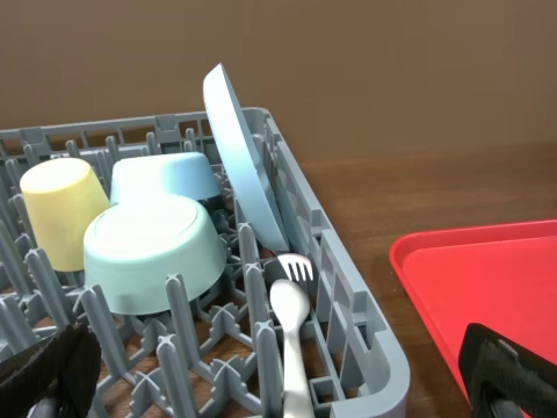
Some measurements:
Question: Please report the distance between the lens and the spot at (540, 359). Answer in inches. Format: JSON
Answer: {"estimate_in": 2.8}

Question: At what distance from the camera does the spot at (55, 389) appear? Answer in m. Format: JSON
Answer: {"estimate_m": 0.079}

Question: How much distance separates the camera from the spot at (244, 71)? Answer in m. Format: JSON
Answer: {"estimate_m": 0.546}

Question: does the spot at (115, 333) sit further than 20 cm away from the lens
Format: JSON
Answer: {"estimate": true}

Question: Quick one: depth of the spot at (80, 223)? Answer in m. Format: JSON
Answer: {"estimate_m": 0.320}

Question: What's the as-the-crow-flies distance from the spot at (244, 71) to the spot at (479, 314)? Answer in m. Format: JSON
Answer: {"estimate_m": 0.429}

